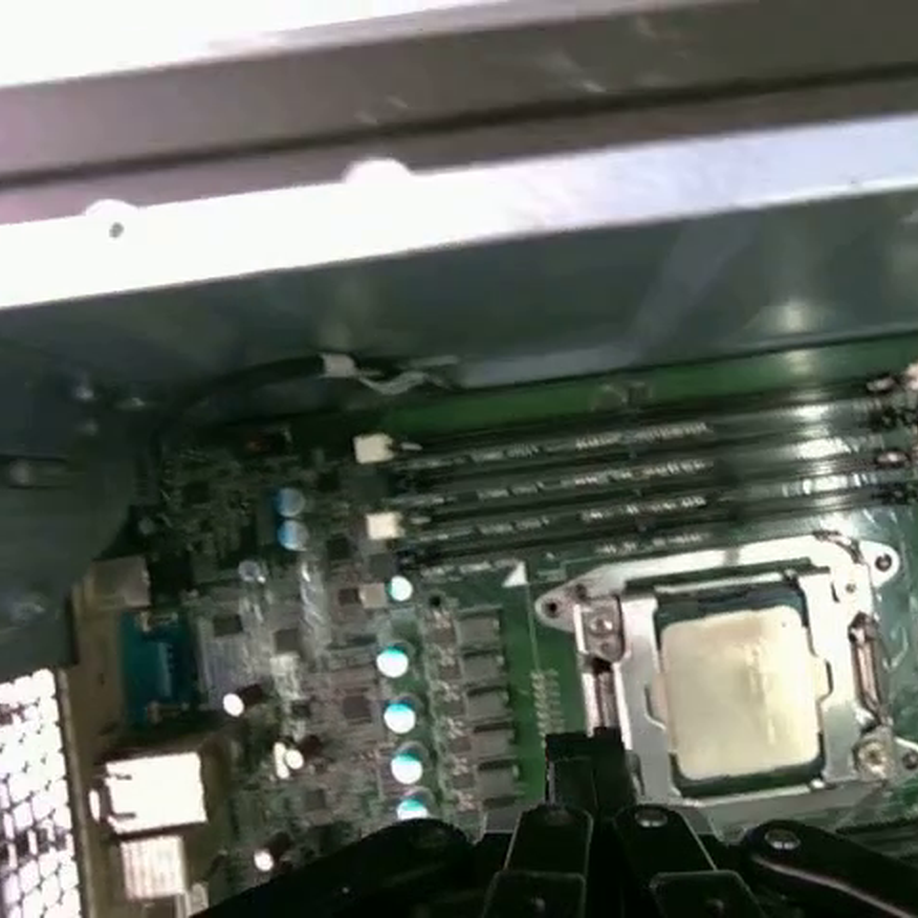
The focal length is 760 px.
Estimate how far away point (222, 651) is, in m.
0.21
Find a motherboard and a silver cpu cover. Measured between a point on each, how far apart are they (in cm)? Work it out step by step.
Motherboard: at (844, 582), depth: about 20.9 cm
Silver cpu cover: at (733, 660), depth: about 20.4 cm
Offset in the image plane: about 3.8 cm
Depth offset = 20.9 - 20.4 = 0.5 cm
Distance = sqrt(offset in the image plane^2 + depth offset^2) = sqrt(3.8^2 + 0.5^2) = 3.8 cm
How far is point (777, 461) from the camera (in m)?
0.21
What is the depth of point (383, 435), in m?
0.21
